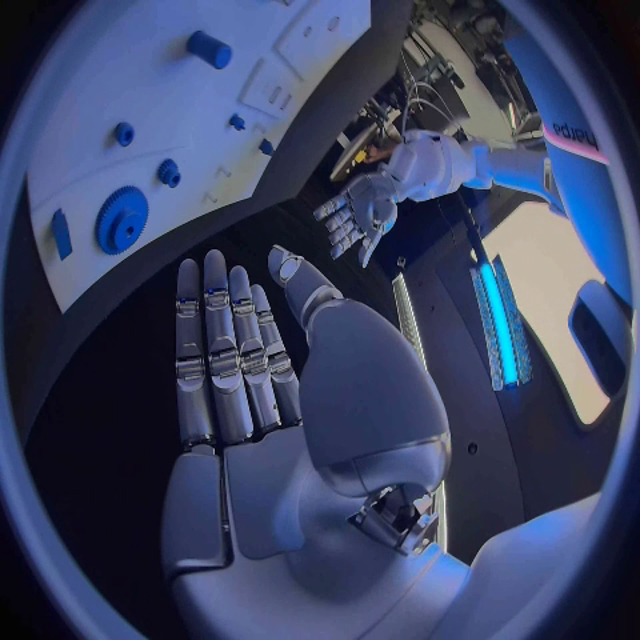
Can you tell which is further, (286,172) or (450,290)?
(450,290)

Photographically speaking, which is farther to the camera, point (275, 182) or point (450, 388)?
point (450, 388)

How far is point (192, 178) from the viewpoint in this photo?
0.174m

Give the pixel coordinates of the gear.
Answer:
(120,220)

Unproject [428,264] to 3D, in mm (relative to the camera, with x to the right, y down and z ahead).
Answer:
(1552, -604, 2130)

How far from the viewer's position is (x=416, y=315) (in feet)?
6.182

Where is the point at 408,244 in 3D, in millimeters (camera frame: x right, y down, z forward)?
(1350, -869, 2306)

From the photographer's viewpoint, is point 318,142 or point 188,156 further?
point 318,142

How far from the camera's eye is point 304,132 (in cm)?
34.7

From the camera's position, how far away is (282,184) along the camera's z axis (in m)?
0.506

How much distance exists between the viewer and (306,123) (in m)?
0.312

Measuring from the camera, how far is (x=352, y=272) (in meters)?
1.702

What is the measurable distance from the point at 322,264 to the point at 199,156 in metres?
1.209

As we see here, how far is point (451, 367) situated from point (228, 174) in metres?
1.689

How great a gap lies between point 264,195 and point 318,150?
24.3 centimetres

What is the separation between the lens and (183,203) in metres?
0.190

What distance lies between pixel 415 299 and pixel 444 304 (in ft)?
1.491

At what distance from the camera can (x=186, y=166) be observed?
15.0 cm
